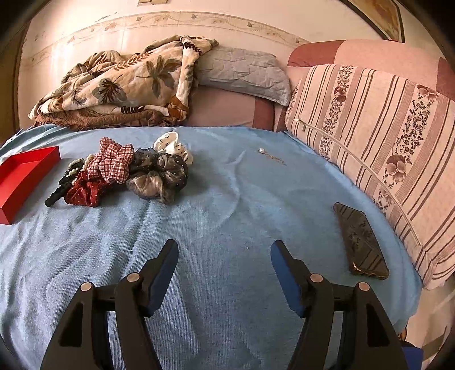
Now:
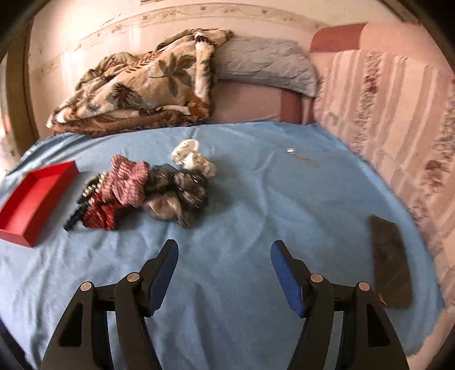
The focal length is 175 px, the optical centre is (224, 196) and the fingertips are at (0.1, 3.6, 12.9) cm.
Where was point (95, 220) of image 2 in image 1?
[78, 196]
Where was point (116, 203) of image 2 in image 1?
[100, 181]
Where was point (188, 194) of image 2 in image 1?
[170, 173]
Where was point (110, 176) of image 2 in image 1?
[96, 156]
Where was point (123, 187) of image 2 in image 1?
[110, 164]
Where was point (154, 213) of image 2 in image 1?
[137, 189]
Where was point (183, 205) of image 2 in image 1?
[165, 183]
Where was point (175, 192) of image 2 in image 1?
[157, 172]
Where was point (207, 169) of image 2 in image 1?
[186, 156]
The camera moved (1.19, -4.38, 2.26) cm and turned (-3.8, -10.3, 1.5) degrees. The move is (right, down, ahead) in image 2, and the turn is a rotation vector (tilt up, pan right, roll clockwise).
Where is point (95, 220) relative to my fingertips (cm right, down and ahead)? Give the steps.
Same point in image 1: (78, 196)
Lens distortion: too large to triangulate
Estimated depth ~ 20.6 cm
Right of the camera ~ -19.3 cm
Down from the camera ~ 3.5 cm
Offset = (right, down, depth) - fingertips = (-19.3, 3.5, 20.6) - (0.1, 3.6, 12.9) = (-19.4, -0.1, 7.7) cm
If I closed now, would that point be between the fingertips? no
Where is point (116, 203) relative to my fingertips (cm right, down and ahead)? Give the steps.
Same point in image 1: (100, 181)
Lens distortion: too large to triangulate
Estimated depth ~ 21.8 cm
Right of the camera ~ -15.6 cm
Down from the camera ~ 1.0 cm
Offset = (right, down, depth) - fingertips = (-15.6, 1.0, 21.8) - (0.1, 3.6, 12.9) = (-15.7, -2.6, 8.9) cm
If I closed now, would that point be between the fingertips? no
